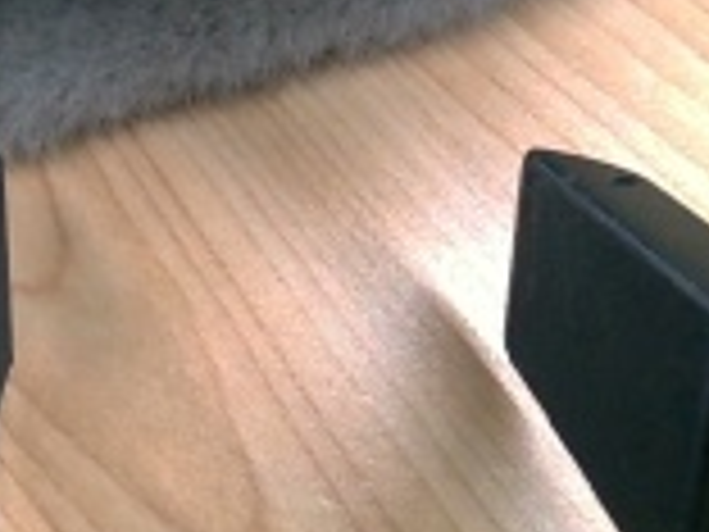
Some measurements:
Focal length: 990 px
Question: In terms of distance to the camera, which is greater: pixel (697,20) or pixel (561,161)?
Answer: Pixel (697,20).

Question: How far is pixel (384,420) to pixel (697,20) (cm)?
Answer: 7.1 cm.

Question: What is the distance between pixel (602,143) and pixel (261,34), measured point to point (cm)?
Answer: 4.5 cm.

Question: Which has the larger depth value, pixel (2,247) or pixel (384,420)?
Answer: Pixel (384,420).

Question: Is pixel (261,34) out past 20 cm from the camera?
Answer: No.

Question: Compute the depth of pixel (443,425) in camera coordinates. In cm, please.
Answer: 11.6 cm.

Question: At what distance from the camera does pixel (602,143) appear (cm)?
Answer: 13.2 cm.

